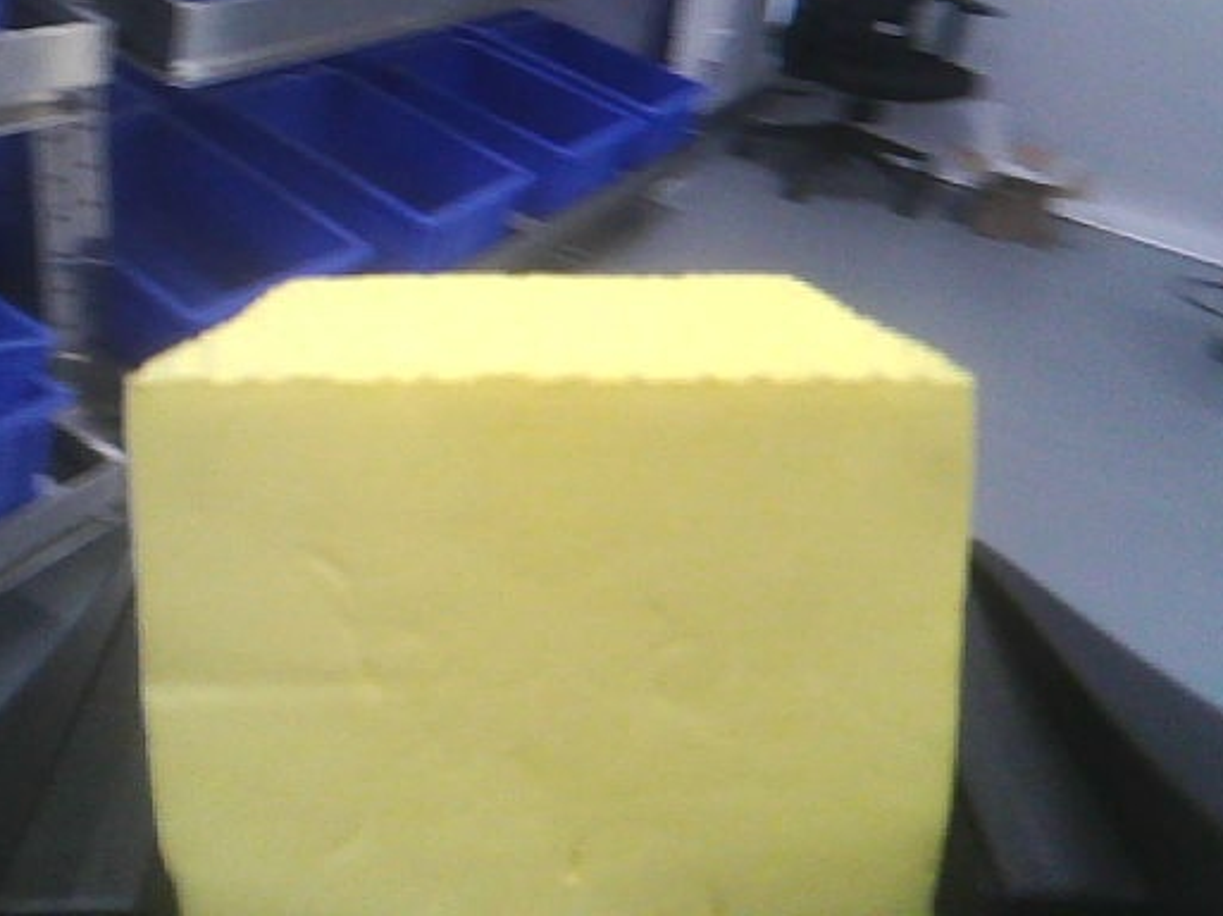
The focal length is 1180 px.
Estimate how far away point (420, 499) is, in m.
0.08
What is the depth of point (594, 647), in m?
0.08
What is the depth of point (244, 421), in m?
0.08
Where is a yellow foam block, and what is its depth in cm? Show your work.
Pixel: (554, 595)
Opposite edges: (137, 595), (964, 595)
Apparent span = 964 − 137 = 827 px
Physical span ≈ 5.7 cm
Depth = focal length × physical span / apparent span = 1180 × 5.7 / 827 = 8.1 cm
